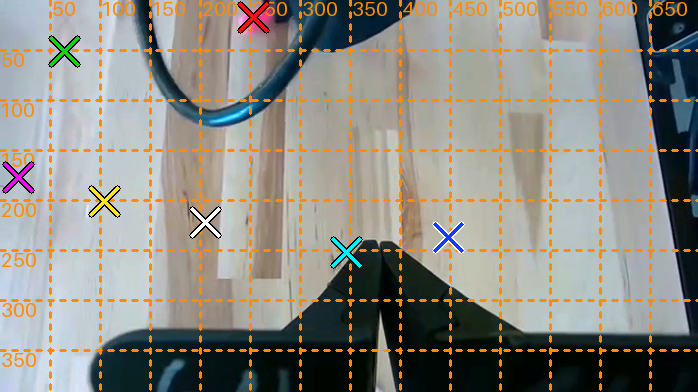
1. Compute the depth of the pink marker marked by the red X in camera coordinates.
278 mm.
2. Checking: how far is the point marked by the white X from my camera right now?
249 mm.
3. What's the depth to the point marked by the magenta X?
241 mm.
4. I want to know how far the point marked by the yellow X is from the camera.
244 mm.
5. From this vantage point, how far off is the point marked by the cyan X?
255 mm.
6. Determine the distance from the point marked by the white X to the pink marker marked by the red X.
165 mm.
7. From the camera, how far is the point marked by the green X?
260 mm.
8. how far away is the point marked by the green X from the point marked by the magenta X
98 mm.
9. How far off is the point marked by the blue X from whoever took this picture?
266 mm.
